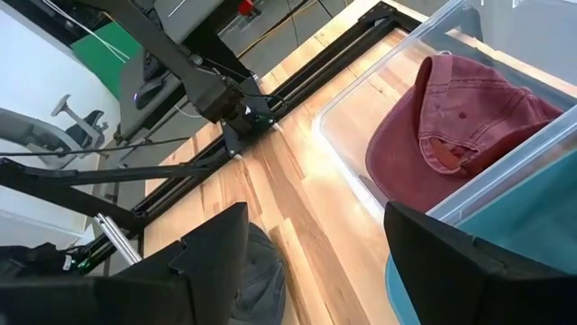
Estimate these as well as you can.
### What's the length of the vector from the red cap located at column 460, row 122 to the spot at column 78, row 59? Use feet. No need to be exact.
about 12 ft

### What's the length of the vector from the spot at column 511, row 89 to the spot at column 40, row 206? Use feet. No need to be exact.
about 12 ft

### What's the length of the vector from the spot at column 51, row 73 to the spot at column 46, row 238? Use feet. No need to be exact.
about 5 ft

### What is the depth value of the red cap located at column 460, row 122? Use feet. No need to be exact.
about 1 ft

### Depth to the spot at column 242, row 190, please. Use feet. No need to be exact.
about 2 ft

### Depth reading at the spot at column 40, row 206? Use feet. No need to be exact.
about 9 ft

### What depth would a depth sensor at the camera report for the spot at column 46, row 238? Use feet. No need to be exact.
about 9 ft

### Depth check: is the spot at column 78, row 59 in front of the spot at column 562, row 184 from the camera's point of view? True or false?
false

